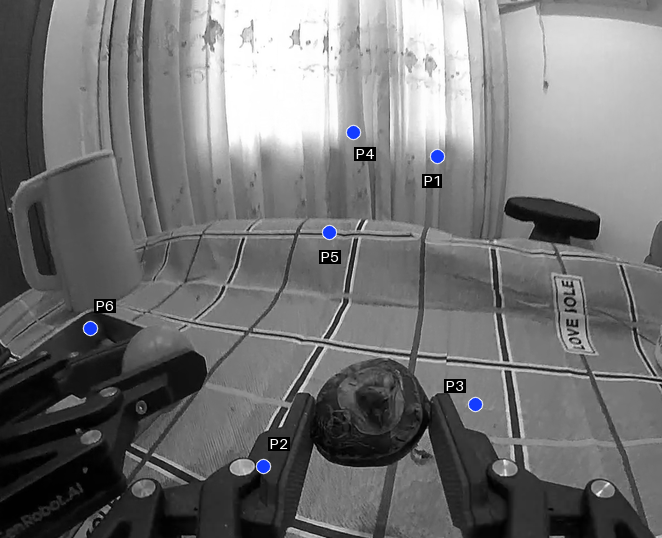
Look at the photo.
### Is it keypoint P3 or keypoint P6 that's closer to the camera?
keypoint P3

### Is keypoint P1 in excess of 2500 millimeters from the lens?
no

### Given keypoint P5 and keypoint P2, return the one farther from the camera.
keypoint P5

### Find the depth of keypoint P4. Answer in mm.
1341

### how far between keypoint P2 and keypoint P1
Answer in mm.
1892

